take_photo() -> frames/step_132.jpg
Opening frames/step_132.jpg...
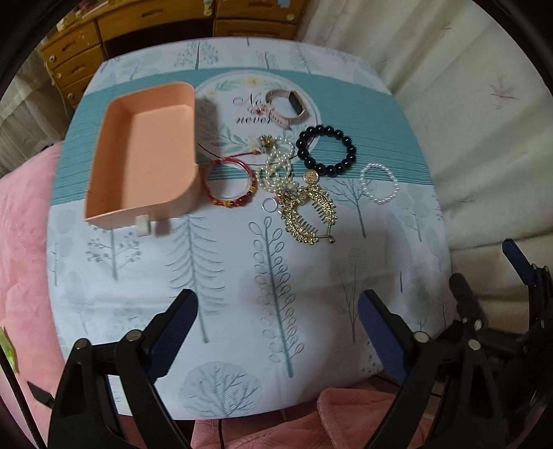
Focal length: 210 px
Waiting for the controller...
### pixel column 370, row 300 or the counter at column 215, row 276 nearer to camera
pixel column 370, row 300

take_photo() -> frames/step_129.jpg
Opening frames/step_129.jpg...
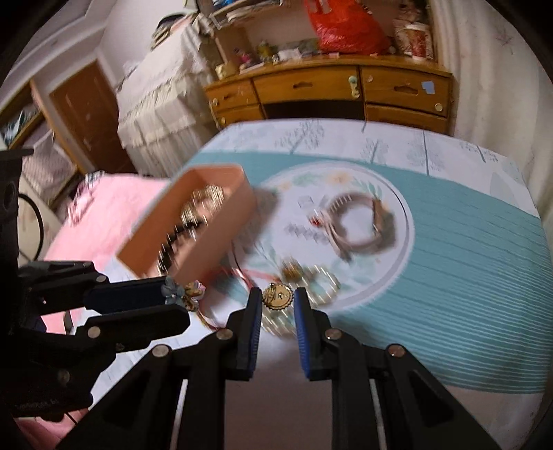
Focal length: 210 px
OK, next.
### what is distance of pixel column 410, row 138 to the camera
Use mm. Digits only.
267

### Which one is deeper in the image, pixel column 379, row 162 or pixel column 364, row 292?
pixel column 379, row 162

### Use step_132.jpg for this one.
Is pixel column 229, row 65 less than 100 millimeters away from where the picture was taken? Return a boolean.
False

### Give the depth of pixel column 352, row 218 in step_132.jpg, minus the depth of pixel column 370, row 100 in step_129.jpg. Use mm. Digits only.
-350

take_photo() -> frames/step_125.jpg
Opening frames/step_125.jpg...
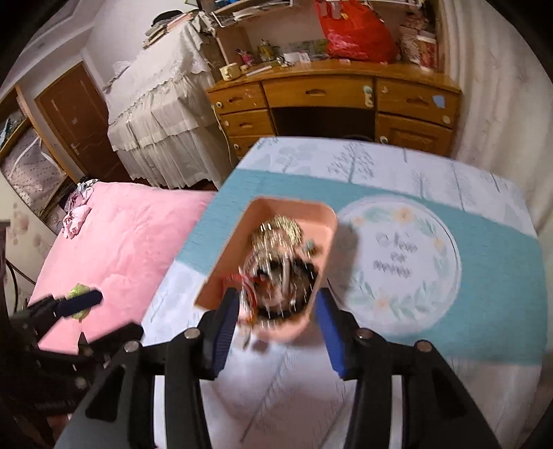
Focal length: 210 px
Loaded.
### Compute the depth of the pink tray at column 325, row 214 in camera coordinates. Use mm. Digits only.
273

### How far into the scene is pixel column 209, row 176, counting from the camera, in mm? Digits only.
1301

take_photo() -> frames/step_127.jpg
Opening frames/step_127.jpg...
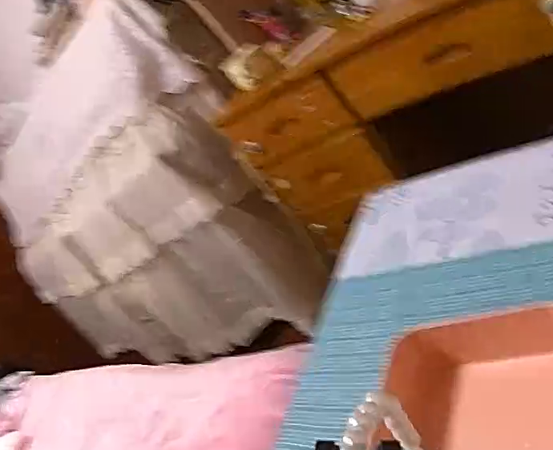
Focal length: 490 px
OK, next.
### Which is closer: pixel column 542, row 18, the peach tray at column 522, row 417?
peach tray at column 522, row 417

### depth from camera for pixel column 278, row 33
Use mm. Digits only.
1357

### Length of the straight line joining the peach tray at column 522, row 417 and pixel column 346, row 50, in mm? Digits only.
817

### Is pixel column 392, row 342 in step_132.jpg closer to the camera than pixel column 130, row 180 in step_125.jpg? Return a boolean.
True

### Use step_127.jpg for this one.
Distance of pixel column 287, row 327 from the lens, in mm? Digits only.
1582

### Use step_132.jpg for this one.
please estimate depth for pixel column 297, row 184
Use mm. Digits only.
256

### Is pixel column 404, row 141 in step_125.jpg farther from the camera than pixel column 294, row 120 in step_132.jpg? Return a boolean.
True

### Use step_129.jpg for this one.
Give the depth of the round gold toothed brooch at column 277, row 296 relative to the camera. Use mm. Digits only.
131

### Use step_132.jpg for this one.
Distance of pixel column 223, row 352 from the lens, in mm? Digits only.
203

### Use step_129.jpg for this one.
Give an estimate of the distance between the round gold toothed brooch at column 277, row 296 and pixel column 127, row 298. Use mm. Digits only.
89

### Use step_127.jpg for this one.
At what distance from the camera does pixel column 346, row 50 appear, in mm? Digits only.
917

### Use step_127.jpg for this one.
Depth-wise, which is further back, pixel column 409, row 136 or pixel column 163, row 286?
pixel column 163, row 286

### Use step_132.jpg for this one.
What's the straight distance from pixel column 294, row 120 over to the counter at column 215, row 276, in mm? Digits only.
229

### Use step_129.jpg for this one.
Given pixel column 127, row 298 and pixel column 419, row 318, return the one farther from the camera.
pixel column 419, row 318

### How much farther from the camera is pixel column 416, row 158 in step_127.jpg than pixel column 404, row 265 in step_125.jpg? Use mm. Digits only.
874

